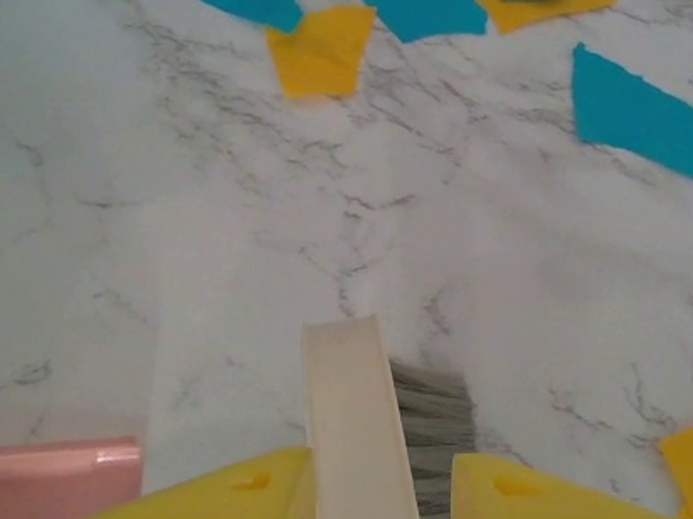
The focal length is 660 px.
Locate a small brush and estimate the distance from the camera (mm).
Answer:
[360,476], 99 mm

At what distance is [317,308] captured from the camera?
25.7 cm

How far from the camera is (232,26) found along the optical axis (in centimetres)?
30.9

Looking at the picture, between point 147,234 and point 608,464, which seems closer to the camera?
point 608,464

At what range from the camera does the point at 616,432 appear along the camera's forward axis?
23.4cm

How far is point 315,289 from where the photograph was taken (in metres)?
0.259

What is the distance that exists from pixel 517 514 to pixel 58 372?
0.221 metres

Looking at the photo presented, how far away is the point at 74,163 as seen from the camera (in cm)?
28.5

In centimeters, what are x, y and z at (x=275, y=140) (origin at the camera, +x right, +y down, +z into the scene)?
(-3.1, -5.2, 28.5)

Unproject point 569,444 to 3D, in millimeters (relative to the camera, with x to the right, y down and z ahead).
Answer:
(79, 65, 234)

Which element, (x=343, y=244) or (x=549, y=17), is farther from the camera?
(x=549, y=17)

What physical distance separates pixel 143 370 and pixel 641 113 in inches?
9.15

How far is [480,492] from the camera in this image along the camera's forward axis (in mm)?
76

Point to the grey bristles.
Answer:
[431, 420]

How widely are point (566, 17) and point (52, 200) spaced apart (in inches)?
9.62

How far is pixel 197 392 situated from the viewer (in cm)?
24.7

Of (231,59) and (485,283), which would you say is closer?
(485,283)

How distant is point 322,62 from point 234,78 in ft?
0.132

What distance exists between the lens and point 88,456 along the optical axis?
0.233 metres
